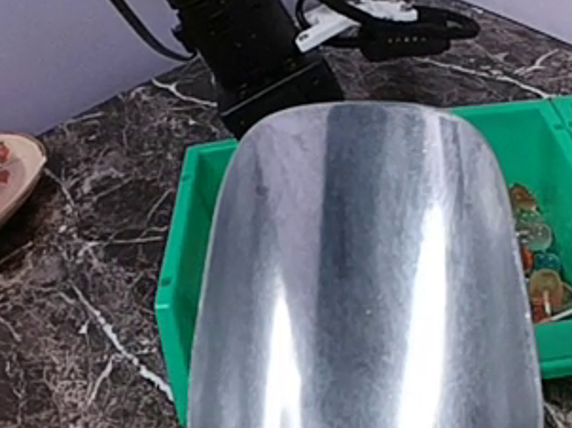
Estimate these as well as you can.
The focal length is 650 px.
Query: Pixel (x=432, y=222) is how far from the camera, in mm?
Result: 121
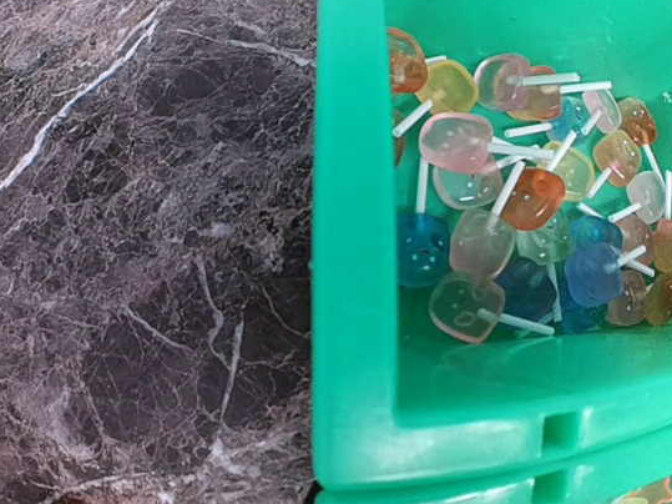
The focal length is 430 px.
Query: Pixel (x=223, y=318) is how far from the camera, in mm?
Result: 177
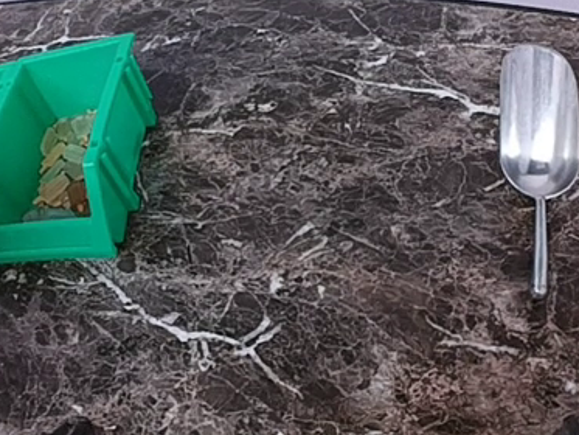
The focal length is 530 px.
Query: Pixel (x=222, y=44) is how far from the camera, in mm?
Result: 502
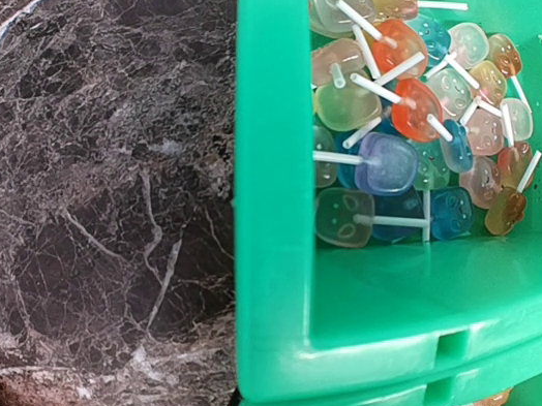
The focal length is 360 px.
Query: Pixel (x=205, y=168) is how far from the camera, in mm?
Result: 148
